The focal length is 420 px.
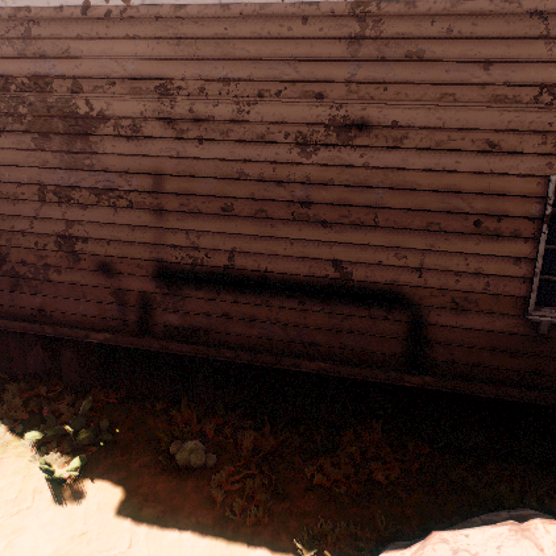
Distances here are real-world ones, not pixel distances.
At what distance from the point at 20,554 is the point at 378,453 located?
3.62m

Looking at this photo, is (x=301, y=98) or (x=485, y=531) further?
(x=301, y=98)

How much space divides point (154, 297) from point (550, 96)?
16.1 ft

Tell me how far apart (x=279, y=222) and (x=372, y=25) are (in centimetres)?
226

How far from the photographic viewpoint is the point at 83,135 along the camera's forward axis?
5010 millimetres

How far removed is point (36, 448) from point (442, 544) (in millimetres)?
4458

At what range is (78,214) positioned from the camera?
5.35 m

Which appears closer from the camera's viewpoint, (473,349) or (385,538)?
(385,538)

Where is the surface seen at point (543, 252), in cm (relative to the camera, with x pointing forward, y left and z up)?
(422, -273, 28)

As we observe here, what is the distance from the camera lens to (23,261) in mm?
5752

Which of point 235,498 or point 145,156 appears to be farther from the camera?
point 145,156

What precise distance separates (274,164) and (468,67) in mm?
2189

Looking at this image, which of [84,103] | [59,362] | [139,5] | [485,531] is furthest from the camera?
[59,362]

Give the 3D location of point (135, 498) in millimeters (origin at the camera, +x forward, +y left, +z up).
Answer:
(4590, 1424, -2174)

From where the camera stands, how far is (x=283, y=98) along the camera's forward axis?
4351 millimetres

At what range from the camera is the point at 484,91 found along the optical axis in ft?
12.8

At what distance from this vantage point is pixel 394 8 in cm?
383

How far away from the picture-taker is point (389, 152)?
4285mm

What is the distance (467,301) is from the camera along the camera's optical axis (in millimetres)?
4594

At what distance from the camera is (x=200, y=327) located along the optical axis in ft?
17.9

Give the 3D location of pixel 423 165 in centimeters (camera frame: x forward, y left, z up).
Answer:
(424, -153, 119)

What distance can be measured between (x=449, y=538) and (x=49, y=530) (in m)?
3.54

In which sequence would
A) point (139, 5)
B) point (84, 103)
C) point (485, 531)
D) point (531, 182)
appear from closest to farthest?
point (485, 531)
point (531, 182)
point (139, 5)
point (84, 103)
